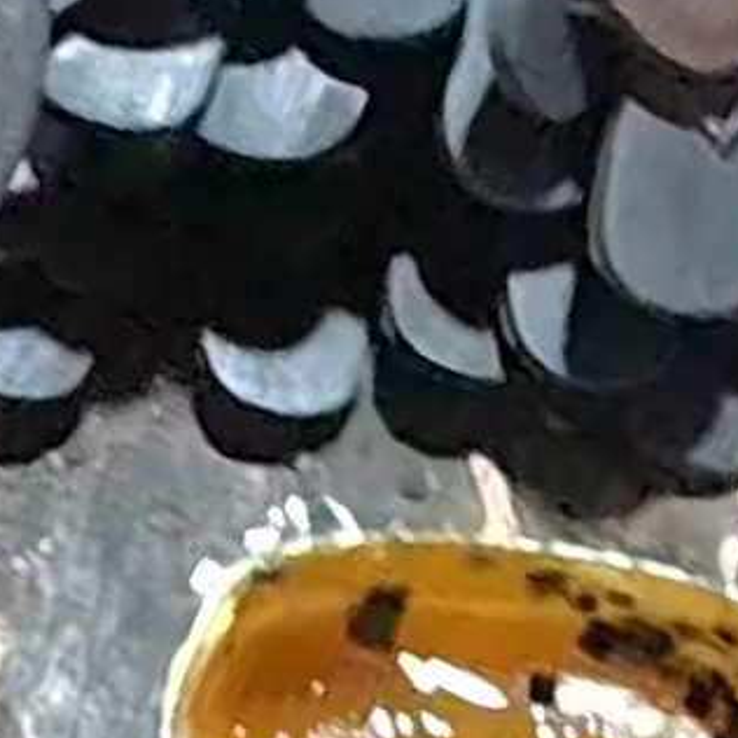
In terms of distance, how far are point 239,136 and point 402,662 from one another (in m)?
0.197

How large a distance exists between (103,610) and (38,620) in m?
0.026

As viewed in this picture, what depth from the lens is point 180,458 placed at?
69.2cm

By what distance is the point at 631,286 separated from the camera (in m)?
0.590

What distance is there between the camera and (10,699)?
0.644m

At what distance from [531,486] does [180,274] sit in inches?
6.48

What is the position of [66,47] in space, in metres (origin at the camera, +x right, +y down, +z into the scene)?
(-0.106, -0.112, 0.576)

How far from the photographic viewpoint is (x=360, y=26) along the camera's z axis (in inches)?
23.03

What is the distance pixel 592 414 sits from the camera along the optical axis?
68.1 cm

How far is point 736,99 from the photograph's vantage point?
0.595 m

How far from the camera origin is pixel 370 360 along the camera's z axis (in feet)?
2.293

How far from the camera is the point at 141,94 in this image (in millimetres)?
586

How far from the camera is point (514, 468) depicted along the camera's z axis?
2.257 feet

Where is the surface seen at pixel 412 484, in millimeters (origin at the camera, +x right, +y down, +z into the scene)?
(17, 46, 687)

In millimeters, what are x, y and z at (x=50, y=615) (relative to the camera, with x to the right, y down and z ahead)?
(-126, 97, 665)

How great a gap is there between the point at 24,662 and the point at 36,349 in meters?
0.121
